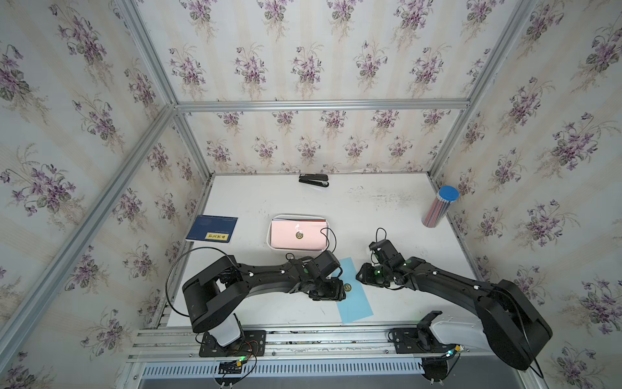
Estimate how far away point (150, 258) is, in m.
0.84
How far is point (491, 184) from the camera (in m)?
0.89
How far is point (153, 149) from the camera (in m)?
0.88
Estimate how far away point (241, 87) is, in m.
0.93
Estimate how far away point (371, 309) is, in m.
0.82
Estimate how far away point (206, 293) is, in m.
0.46
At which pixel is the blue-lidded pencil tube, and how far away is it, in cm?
(447, 194), 89.2 cm
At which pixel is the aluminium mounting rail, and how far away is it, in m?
(330, 359), 0.728 m
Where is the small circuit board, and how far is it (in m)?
(230, 366), 0.716 m
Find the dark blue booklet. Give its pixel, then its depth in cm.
(206, 228), 103.1 cm
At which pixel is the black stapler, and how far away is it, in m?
(321, 179), 1.186 m
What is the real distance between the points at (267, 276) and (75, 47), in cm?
72.4
